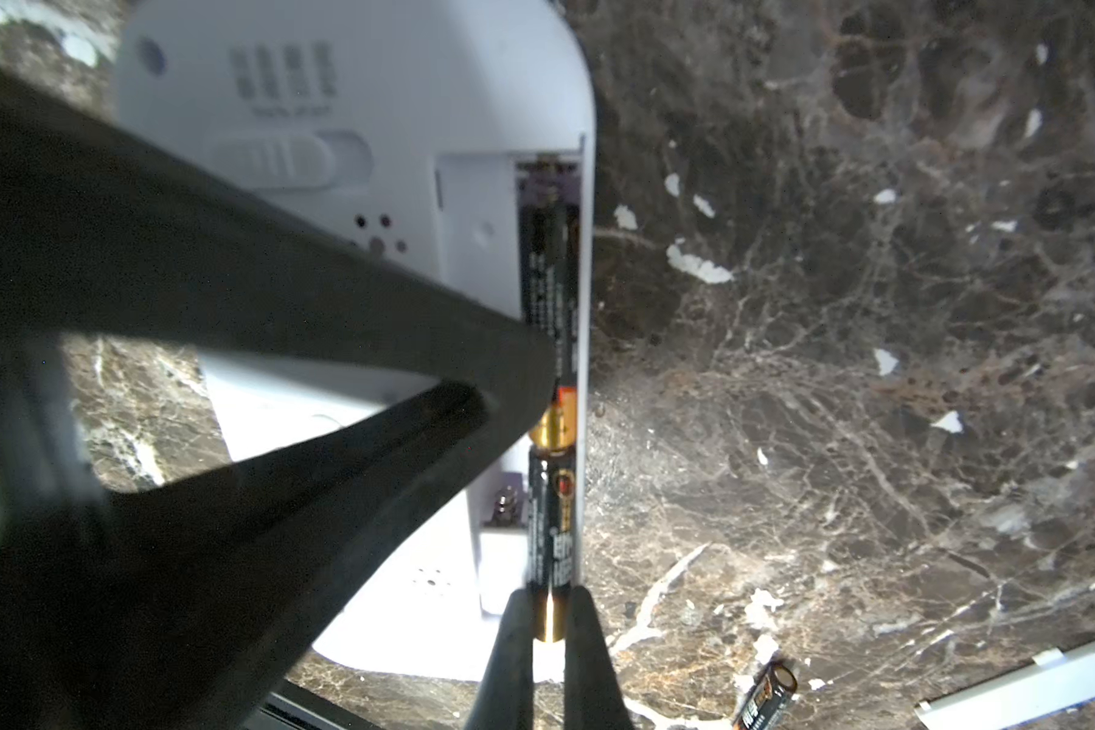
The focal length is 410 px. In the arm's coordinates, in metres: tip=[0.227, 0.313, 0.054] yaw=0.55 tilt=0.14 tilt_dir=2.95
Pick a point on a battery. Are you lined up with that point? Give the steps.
Battery: at (554, 524)
Going straight down, the gripper lands at: (558, 484)
Error right in the picture ≈ 0.002 m
Error up in the picture ≈ 0.024 m (measured parallel to the ground, though from here the point appears below the landing spot)
Picture right, in the arm's axes = (cos(yaw), sin(yaw)) = (cos(0.55), sin(0.55)) = (0.853, 0.523)
Picture up, in the arm's axes = (-sin(yaw), cos(yaw)) = (-0.523, 0.853)
Move = error right × picture right + error up × picture up = 0.002 × (0.853, 0.523) + 0.024 × (-0.523, 0.853) = (-0.011, 0.022) m
Target = tip + move = (0.227, 0.313) + (-0.011, 0.022) = (0.216, 0.335) m
Distance to move = √((-0.011)² + 0.022²) = 0.025 m
Lined up (within 0.02 m)? 0.025 ≥ 0.02, so no
